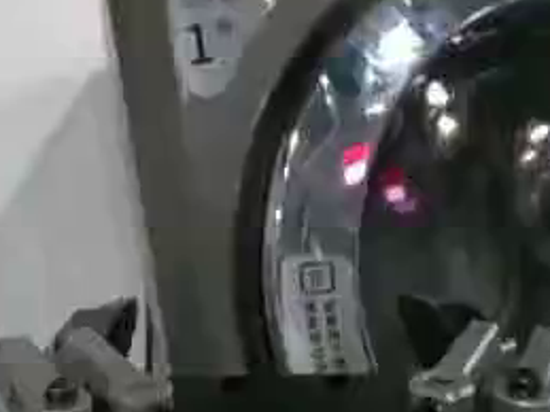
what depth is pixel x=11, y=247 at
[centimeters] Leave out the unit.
104.1
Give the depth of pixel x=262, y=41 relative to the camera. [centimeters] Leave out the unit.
52.9
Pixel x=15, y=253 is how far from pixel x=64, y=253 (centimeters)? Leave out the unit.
7.1
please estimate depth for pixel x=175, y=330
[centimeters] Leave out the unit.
53.5
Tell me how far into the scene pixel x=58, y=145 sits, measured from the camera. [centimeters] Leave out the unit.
108.2
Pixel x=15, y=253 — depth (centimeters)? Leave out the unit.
104.3
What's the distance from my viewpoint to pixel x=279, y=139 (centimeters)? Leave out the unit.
51.2
